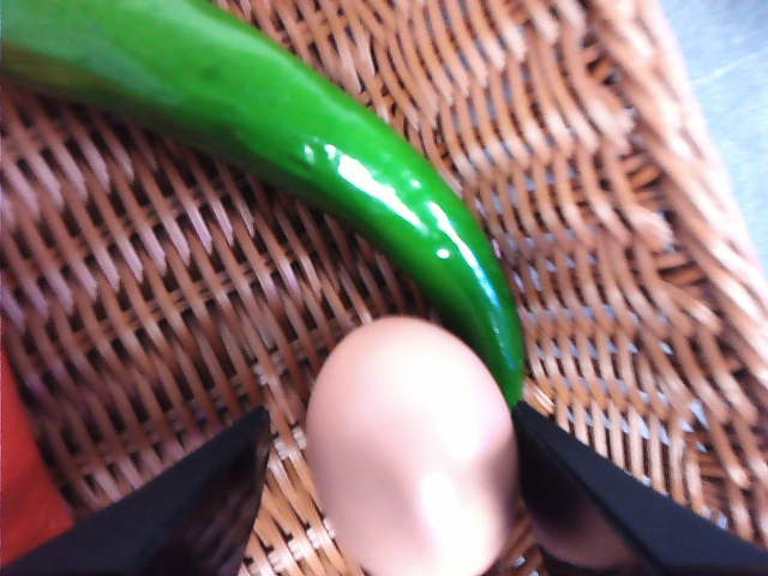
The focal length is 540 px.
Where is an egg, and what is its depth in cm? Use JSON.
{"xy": [412, 450], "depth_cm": 9.7}
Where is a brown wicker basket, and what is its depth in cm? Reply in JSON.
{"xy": [169, 306], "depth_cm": 12.7}
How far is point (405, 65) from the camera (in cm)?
13.2
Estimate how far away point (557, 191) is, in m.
0.123
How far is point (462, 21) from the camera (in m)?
0.118
